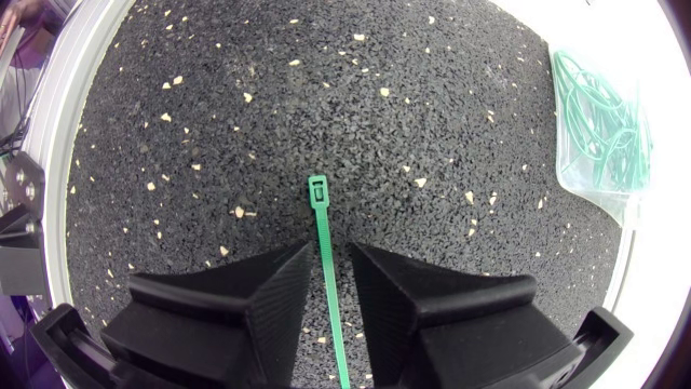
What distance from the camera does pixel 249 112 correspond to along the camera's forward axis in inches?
4.49

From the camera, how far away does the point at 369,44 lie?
0.120 meters

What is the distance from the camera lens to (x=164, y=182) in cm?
10.9

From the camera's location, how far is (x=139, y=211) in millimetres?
107

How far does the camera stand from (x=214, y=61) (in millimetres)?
113

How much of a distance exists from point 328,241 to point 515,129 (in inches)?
5.35

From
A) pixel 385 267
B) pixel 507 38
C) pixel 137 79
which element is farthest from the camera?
pixel 507 38

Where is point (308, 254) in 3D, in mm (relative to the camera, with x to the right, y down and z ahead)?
(-12, 31, 102)

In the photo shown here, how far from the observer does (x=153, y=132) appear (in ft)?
0.358

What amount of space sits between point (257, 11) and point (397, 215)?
0.465ft

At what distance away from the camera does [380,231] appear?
11.7cm

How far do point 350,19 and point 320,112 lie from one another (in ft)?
0.203

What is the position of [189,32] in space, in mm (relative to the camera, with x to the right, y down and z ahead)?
(-91, -93, 112)

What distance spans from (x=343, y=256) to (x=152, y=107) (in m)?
0.136

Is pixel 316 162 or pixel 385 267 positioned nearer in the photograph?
pixel 385 267

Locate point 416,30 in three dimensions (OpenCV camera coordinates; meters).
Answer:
(0.049, -0.092, 0.122)

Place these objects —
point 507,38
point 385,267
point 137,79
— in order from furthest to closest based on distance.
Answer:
1. point 507,38
2. point 137,79
3. point 385,267

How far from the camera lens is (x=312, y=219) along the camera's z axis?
0.377 ft

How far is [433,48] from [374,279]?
0.130 m

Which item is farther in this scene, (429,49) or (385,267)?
(429,49)

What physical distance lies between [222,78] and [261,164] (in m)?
0.053

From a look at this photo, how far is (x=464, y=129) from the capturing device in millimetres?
122
